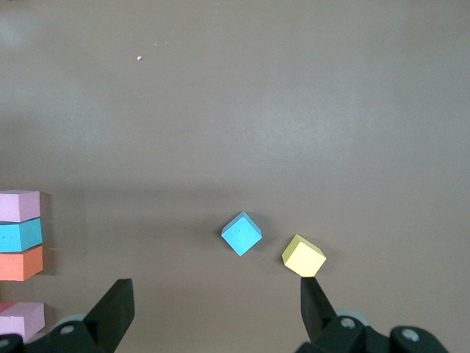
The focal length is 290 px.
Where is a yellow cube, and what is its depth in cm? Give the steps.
Location: (302, 257)
Edge pixels: (287, 247), (318, 268)
Span in the image = √((318 - 287)² + (268 - 247)²) = 37 px
Actual span ≈ 7.5 cm
Distance = focal length · actual span / span in the image = 290 · 7.5 / 37 = 58.8 cm
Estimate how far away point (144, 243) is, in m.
0.648
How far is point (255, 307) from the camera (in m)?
0.650
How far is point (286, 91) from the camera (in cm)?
60.6
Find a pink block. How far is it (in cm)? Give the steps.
Location: (18, 204)
Edge pixels: (20, 190), (20, 221)
Span in the image = 221 - 190 = 31 px
Actual span ≈ 6.5 cm
Distance = focal length · actual span / span in the image = 290 · 6.5 / 31 = 60.8 cm
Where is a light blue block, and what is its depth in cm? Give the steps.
Location: (240, 233)
Edge pixels: (229, 244), (254, 222)
Span in the image = √((254 - 229)² + (244 - 222)²) = 33 px
Actual span ≈ 6.8 cm
Distance = focal length · actual span / span in the image = 290 · 6.8 / 33 = 59.8 cm
